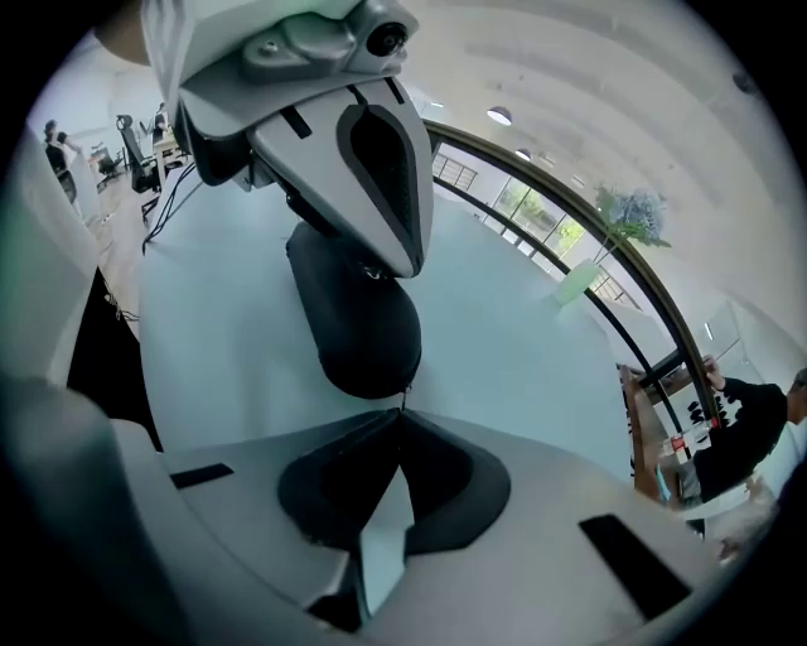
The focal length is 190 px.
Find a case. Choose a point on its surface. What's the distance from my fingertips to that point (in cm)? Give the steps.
Where the fingertips would meet: at (392, 407), depth ≈ 10.7 cm
Case: at (356, 314), depth ≈ 9.7 cm
Ahead = object depth - fingertip depth = 9.7 - 10.7 = -1.0 cm
Right of the fingertips ≈ -1.8 cm
Down from the fingertips ≈ -5.5 cm
Distance = √(ahead² + right² + down²) = √((-1.0)² + (-1.8)² + (-5.5)²) = 5.9 cm
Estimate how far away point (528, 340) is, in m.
0.232
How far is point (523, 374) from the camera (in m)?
0.186
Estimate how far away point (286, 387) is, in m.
0.104
